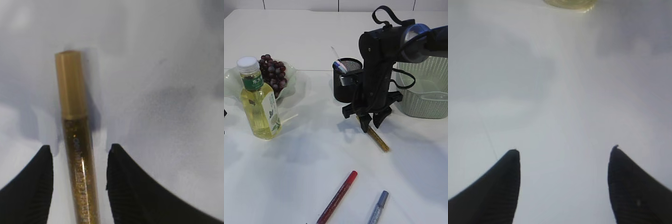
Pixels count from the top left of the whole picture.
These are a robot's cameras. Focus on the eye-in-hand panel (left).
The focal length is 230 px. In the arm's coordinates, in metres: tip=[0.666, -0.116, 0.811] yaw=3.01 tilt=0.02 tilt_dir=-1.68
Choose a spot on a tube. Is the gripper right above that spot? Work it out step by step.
Tube: at (70, 88)
Where the gripper would land: (79, 151)
Offset right in the image: about -0.005 m
Offset up in the image: about 0.035 m
Image right, in the arm's axes = (cos(yaw), sin(yaw)) = (cos(3.01), sin(3.01)) = (-0.991, 0.131)
Image up, in the arm's axes = (-sin(yaw), cos(yaw)) = (-0.131, -0.991)
Move = offset right * image right + offset up * image up = -0.005 * (-0.991, 0.131) + 0.035 * (-0.131, -0.991) = (0.000, -0.035) m
New position = tip + move = (0.666, -0.116) + (0.000, -0.035) = (0.666, -0.151) m
Length of the move = sqrt(0.000^2 + (-0.035)^2) = 0.035 m
Lined up (within 0.02 m)? 0.035 >= 0.02, so no
